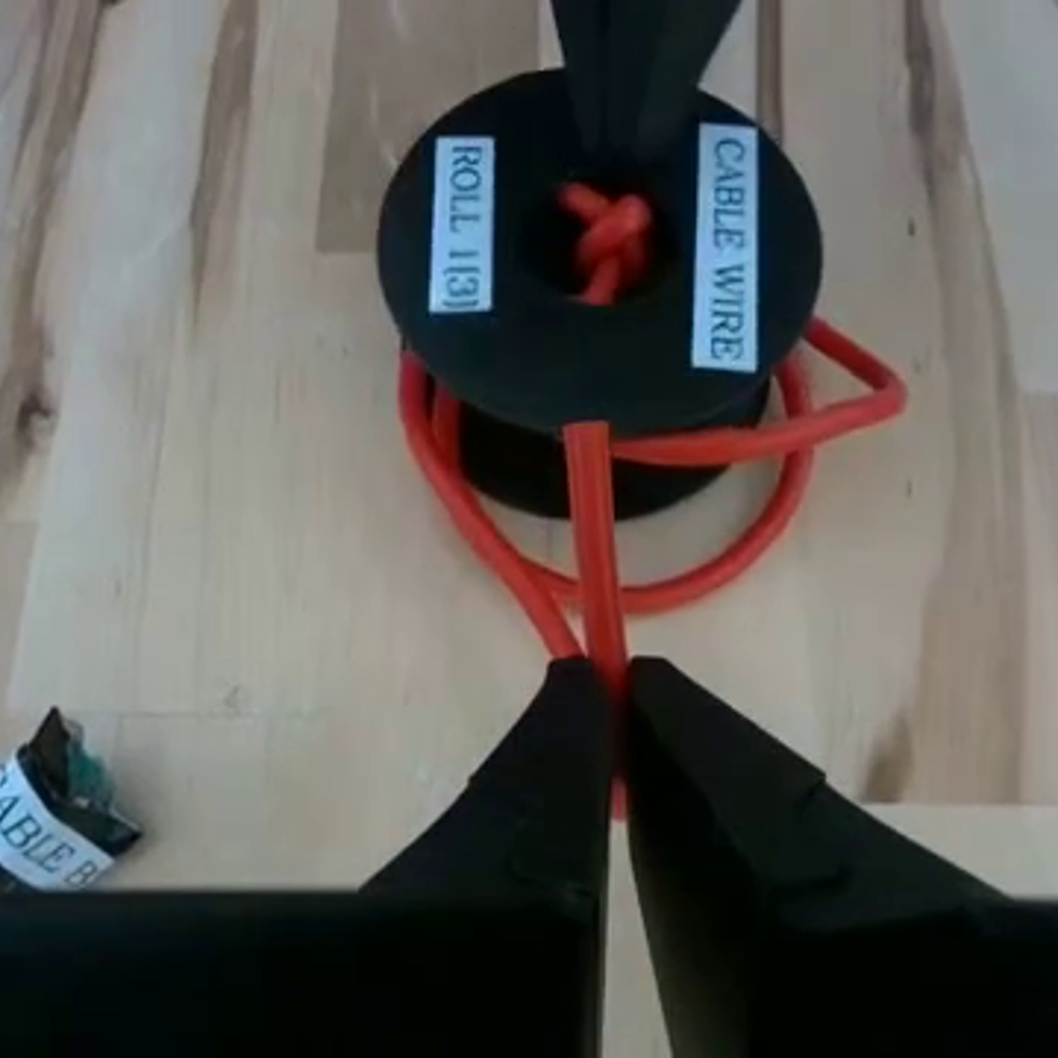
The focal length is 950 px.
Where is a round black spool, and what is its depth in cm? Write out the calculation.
Location: (551, 362)
Edge pixels: (417, 356), (794, 170)
Apparent size = sqrt((794 - 417)^2 + (356 - 170)^2) = 420 px
True size ≈ 6.6 cm
Distance = focal length * true size / apparent size = 950 * 6.6 / 420 = 14.9 cm
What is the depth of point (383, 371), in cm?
17.5
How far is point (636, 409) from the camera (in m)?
0.13
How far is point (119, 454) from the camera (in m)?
0.17
